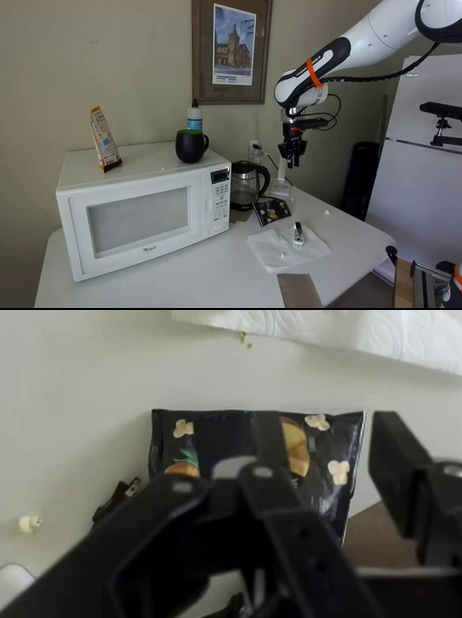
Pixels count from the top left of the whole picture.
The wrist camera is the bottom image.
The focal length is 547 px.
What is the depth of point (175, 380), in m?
0.455
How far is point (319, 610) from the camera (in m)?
0.076
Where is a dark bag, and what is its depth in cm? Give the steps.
Location: (229, 435)
Endpoints: (149, 444), (353, 475)
Size in the image = √((353 - 149)² + (475 - 444)²) = 206 px
Real size ≈ 16.6 cm
Distance = focal length · real size / size in the image = 547 · 16.6 / 206 = 44.1 cm
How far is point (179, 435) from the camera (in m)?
0.439
